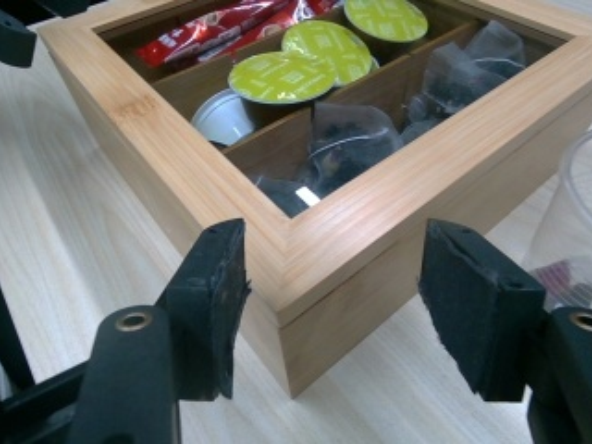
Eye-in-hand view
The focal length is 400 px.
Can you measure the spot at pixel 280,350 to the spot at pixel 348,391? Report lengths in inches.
2.5 in

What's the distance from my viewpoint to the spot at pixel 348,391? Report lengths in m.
0.180 m

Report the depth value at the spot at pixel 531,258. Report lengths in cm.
16.2 cm

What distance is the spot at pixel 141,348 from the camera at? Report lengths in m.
0.059 m

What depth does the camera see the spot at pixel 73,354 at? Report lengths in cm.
19.7 cm

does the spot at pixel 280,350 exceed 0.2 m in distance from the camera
nope

